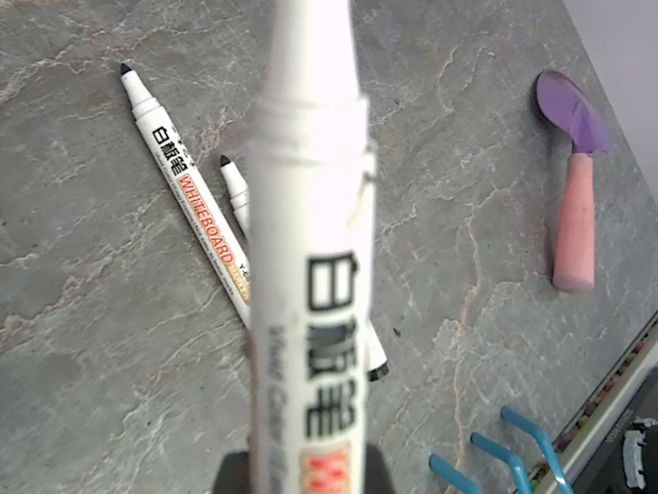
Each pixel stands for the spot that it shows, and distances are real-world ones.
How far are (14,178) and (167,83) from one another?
0.082 m

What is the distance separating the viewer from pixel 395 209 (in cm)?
34.1

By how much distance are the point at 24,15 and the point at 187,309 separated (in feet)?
0.433

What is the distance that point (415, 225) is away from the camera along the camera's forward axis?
34.9 centimetres

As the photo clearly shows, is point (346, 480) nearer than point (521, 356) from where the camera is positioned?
Yes

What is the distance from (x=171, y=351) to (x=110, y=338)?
2.5 cm

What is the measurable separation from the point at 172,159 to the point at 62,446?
0.349ft

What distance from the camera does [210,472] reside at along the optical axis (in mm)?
236

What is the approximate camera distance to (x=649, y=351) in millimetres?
498

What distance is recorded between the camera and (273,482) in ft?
0.211

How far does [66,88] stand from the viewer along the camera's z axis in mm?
227

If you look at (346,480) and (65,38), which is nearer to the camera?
(346,480)

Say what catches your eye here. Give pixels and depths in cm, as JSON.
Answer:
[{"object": "white pen", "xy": [306, 273], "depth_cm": 5.6}]

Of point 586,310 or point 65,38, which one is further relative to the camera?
point 586,310

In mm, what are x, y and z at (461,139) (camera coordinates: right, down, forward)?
(89, -71, 402)

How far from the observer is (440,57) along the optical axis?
0.412 m

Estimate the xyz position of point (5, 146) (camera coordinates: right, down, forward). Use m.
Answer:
(-0.122, -0.035, 0.208)

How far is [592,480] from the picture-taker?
1.268 feet
